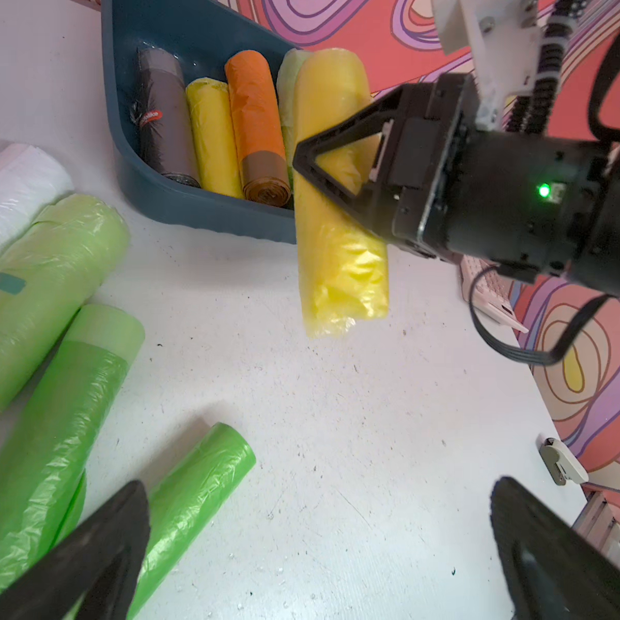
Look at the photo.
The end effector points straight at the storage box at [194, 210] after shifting 10.1 cm to the left and 2.3 cm up.
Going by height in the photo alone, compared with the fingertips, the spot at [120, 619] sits lower.
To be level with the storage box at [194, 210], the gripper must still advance 22.8 cm.
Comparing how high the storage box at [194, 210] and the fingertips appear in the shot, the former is higher.
